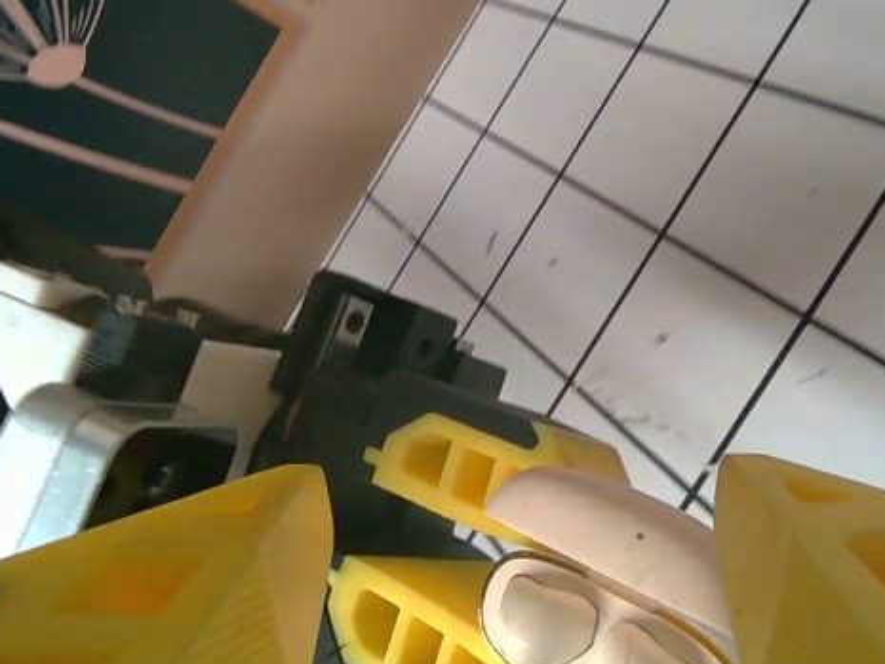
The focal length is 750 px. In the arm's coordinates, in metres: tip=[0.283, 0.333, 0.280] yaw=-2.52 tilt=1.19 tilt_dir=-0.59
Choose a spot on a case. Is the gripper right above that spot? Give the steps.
Case: pixel (636, 527)
Spot straight below the gripper: (688, 545)
Gap right in the image: about -0.008 m
Gap up in the image: about 0.003 m
Image right, in the arm's axes = (cos(yaw), sin(yaw)) = (cos(-2.52), sin(-2.52)) = (-0.813, -0.582)
Image up, in the arm's axes = (-sin(yaw), cos(yaw)) = (0.582, -0.813)
Move = gap right * image right + gap up * image up = -0.008 * (-0.813, -0.582) + 0.003 * (0.582, -0.813) = (0.008, 0.002) m
Target = tip + move = (0.283, 0.333) + (0.008, 0.002) = (0.291, 0.335) m
Distance to move = sqrt(0.008^2 + 0.002^2) = 0.008 m
Lined up (within 0.02 m)? 0.008 < 0.02, so yes
